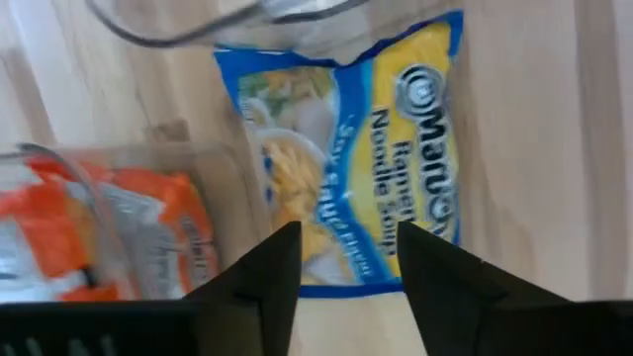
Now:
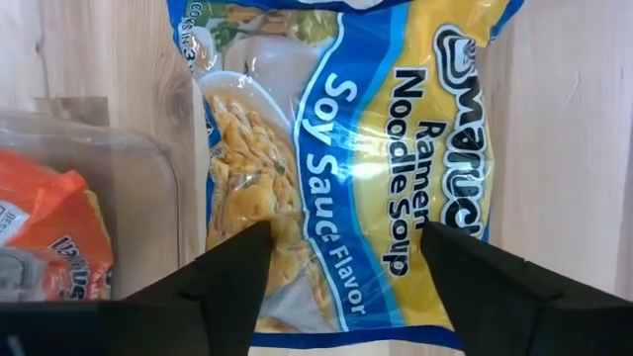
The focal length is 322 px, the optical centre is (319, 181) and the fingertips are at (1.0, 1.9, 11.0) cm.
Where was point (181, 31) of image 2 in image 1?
[240, 101]
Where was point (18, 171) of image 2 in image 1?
[152, 180]
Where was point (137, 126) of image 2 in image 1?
[209, 136]
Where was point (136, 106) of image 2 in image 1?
[206, 123]
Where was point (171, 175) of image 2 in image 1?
[238, 167]
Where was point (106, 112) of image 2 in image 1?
[187, 130]
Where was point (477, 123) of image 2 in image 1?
[438, 139]
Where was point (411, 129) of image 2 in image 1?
[388, 150]
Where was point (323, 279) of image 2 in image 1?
[340, 252]
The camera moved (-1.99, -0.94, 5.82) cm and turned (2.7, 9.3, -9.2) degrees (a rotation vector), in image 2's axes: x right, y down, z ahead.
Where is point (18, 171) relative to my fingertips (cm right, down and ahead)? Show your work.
Match in image 1: (152, 180)
Lens distortion: small
Corrected for the turn = (152, 180) rotated by (-2.7, -9.3, 9.2) degrees = (81, 162)
Parallax in x = 81 - 18 = 63 px
Pixels from centre = 81 - 319 = -238 px
Depth = (focal length * move right - pixels from centre * move ahead) / parallax = (322 * (-1.99) - (-238) * 5.82) / 63 = (-640.78 - (-1385.16)) / 63 = 744.38 / 63 = 11.8 cm
Right of the camera: about -11.2 cm
Down from the camera: about -0.4 cm
Offset = (right, down, depth) - fingertips = (-11.2, -0.4, 11.8) - (1.0, 1.9, 11.0) = (-12.2, -2.3, 0.8) cm
Would closing now pinch that exact spot? no
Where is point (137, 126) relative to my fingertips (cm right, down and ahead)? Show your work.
Match in image 1: (209, 136)
Lens distortion: small
Corrected for the turn = (209, 136) rotated by (-2.7, -9.3, 9.2) degrees = (156, 126)
Parallax in x = 156 - 137 = 19 px
Pixels from centre = 156 - 319 = -163 px
Depth = (focal length * move right - pixels from centre * move ahead) / parallax = (322 * (-1.99) - (-163) * 5.82) / 19 = (-640.78 - (-948.66)) / 19 = 307.88 / 19 = 16.2 cm
Right of the camera = (x - centre x) * depth / focal length = (137 - 319) * 16.2 / 322 = -9.2 cm
Down from the camera = (y - centre y) * depth / focal length = (126 - 181) * 16.2 / 322 = -2.8 cm
Offset = (right, down, depth) - fingertips = (-9.2, -2.8, 16.2) - (1.0, 1.9, 11.0) = (-10.2, -4.7, 5.2) cm
Would closing now pinch that exact spot? no
